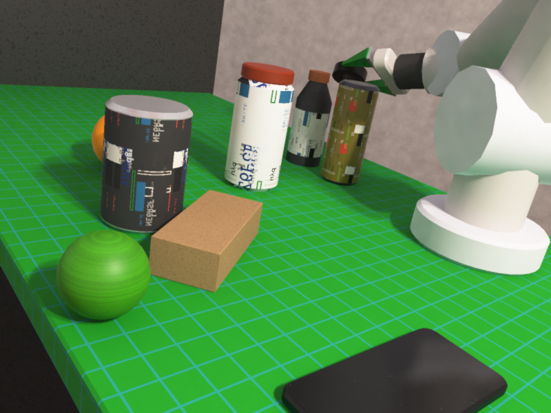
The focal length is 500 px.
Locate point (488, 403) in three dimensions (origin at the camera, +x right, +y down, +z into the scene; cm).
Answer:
(13.0, 12.0, 30.6)

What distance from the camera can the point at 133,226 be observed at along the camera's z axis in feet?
1.433

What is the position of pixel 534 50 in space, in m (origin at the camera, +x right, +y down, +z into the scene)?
(0.222, -0.134, 0.431)

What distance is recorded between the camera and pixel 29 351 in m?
1.143

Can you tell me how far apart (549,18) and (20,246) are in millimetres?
465

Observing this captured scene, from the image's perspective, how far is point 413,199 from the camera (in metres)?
0.673

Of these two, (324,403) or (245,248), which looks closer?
(324,403)

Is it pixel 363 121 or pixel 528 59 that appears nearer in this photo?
pixel 528 59

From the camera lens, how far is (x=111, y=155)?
0.422 m

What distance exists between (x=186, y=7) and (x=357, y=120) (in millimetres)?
601

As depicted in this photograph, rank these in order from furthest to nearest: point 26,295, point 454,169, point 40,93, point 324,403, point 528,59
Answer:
point 40,93
point 454,169
point 528,59
point 26,295
point 324,403

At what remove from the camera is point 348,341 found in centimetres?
34.7

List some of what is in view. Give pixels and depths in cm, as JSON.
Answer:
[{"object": "can", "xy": [349, 132], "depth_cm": 64.9}, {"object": "ball", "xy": [103, 274], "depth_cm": 29.4}, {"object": "phone", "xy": [399, 380], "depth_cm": 30.4}]

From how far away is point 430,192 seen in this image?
72.0 cm

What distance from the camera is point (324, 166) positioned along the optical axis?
2.243 ft

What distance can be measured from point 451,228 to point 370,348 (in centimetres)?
20.2

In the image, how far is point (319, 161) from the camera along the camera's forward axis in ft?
2.447

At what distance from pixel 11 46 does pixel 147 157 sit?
64.2 cm
